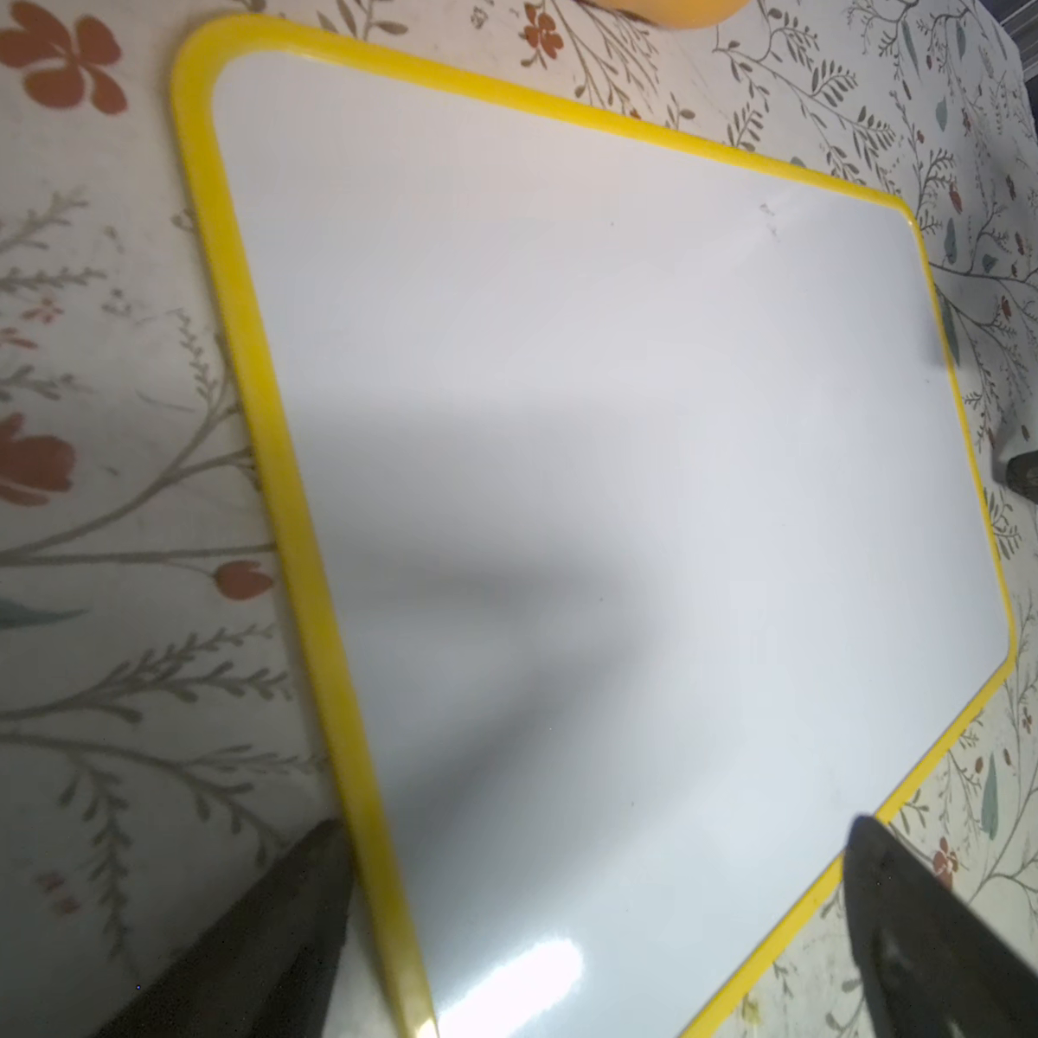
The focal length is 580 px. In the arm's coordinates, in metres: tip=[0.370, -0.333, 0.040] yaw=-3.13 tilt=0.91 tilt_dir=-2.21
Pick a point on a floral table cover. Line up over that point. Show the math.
Floral table cover: pixel (41, 744)
Where the gripper would land: (507, 812)
Gap right in the image ≈ -0.072 m
Gap up in the image ≈ 0.019 m
Image right, in the arm's axes = (cos(yaw), sin(yaw)) = (cos(-3.13), sin(-3.13)) = (-1.000, -0.012)
Image up, in the arm's axes = (-sin(yaw), cos(yaw)) = (0.012, -1.000)
Move = gap right × image right + gap up × image up = -0.072 × (-1.000, -0.012) + 0.019 × (0.012, -1.000) = (0.072, -0.018) m
Target = tip + move = (0.370, -0.333) + (0.072, -0.018) = (0.442, -0.351) m
Distance to move = √(0.072² + (-0.018)²) = 0.074 m
Lined up already (within 0.02 m)? 0.074 ≥ 0.02, so no
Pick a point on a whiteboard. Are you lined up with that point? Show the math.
Whiteboard: pixel (588, 340)
Where the gripper would land: (507, 812)
Gap right in the image ≈ 0.017 m
Gap up in the image ≈ 0.100 m
Image right, in the arm's axes = (cos(yaw), sin(yaw)) = (cos(-3.13), sin(-3.13)) = (-1.000, -0.012)
Image up, in the arm's axes = (-sin(yaw), cos(yaw)) = (0.012, -1.000)
Move = gap right × image right + gap up × image up = 0.017 × (-1.000, -0.012) + 0.100 × (0.012, -1.000) = (-0.016, -0.100) m
Target = tip + move = (0.370, -0.333) + (-0.016, -0.100) = (0.354, -0.433) m
Distance to move = √((-0.016)² + (-0.100)²) = 0.101 m
Lined up (within 0.02 m)? 0.101 ≥ 0.02, so no
